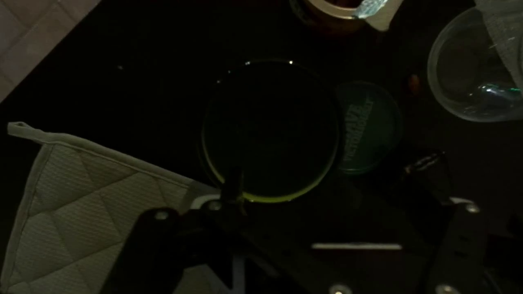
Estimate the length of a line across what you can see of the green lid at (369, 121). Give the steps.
Physical span: about 8.1 cm
Edge pixels: (367, 82), (372, 168)
Span in pixels = sqrt((372 - 367)^2 + (168 - 82)^2) = 86 px
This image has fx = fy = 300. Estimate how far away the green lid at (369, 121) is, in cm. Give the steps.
Distance = focal length * physical span / span in pixels = 300 * 8.1 / 86 = 28.3 cm
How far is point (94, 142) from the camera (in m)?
0.29
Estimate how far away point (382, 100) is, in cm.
27.7
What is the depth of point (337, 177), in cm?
28.8
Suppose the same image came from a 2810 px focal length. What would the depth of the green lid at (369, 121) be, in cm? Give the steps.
Distance = focal length * physical span / span in pixels = 2810 * 8.1 / 86 = 264.7 cm
